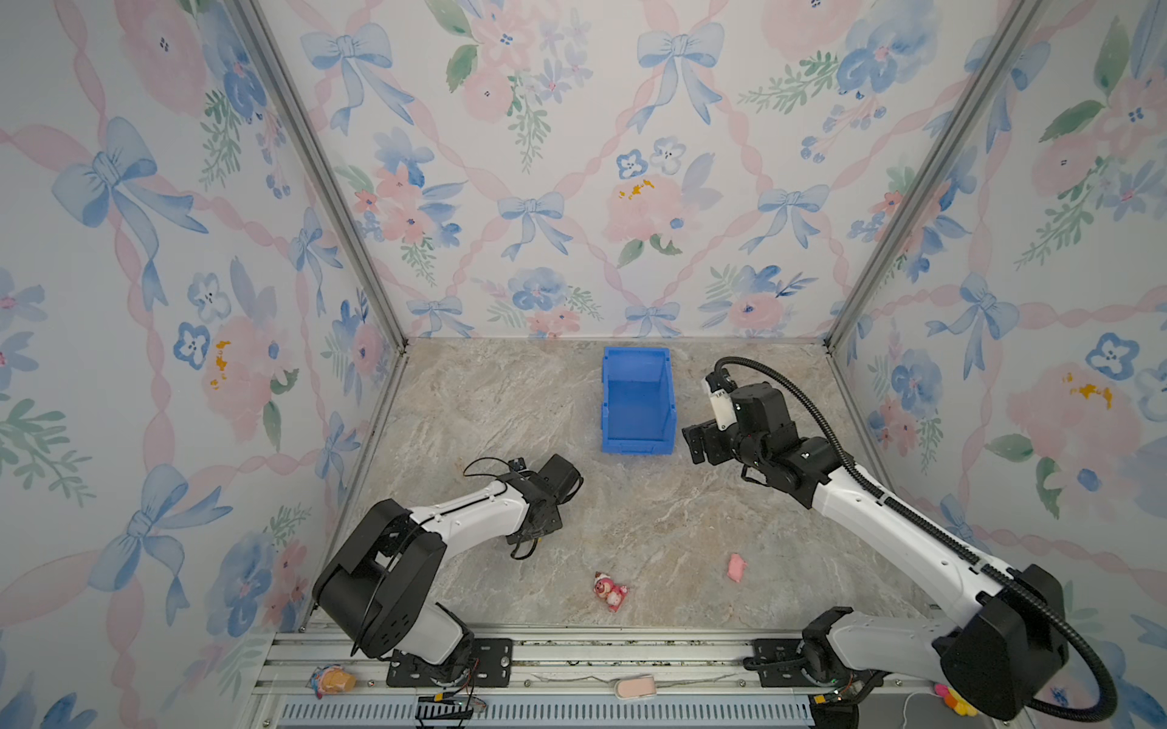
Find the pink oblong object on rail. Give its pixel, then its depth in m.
(636, 687), 0.713 m
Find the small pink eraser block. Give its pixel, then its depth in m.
(736, 566), 0.837 m
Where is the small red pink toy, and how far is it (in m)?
(614, 594), 0.795 m
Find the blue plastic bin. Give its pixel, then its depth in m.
(630, 375), 1.109 m
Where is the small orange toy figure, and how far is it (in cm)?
(332, 678), 71.4 cm
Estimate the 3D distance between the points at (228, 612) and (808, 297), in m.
1.316
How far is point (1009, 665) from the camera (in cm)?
39.5
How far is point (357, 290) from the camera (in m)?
1.067
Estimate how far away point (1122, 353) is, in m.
0.576
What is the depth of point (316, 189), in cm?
89.4
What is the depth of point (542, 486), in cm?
72.4
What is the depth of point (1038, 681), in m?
0.429
